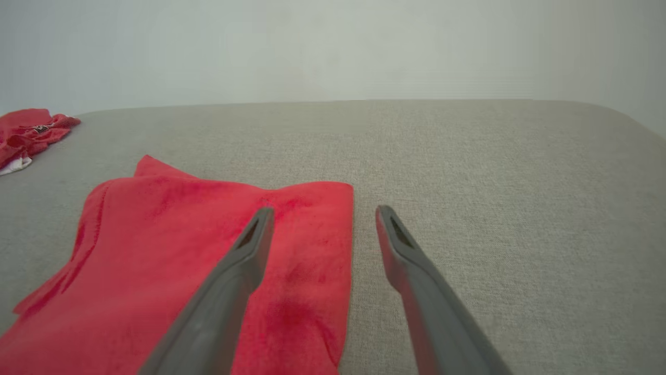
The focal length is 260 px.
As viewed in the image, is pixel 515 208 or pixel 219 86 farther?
pixel 219 86

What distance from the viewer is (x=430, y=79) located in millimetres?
521

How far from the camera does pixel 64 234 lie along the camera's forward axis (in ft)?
0.72

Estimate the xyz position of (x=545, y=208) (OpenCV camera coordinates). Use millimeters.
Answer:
(166, 1, 196)

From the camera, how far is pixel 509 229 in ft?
0.60

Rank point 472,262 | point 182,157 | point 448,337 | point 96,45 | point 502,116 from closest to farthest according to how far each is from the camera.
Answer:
point 448,337, point 472,262, point 182,157, point 502,116, point 96,45

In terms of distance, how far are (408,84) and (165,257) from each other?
0.54 meters

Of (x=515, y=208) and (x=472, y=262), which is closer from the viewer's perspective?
(x=472, y=262)

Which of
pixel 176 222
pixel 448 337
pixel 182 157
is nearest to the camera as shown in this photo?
pixel 448 337

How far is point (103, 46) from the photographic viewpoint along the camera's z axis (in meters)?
0.58

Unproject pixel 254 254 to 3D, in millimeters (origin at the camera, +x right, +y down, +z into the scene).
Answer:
(-26, 15, 83)

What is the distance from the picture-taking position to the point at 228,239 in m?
0.18

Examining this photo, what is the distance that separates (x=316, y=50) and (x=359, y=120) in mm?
299

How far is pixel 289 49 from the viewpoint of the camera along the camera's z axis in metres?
0.53

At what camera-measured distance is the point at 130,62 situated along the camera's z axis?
1.961ft

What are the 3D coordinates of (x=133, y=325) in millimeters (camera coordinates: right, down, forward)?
(-114, 68, 139)

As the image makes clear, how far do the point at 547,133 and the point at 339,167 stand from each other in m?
0.24

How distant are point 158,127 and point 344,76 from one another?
1.220 feet

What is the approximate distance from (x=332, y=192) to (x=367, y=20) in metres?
0.45

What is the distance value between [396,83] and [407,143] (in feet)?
1.08

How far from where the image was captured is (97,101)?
68.4 centimetres

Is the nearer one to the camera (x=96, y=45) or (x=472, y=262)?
(x=472, y=262)

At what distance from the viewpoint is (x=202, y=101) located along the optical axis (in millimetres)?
636
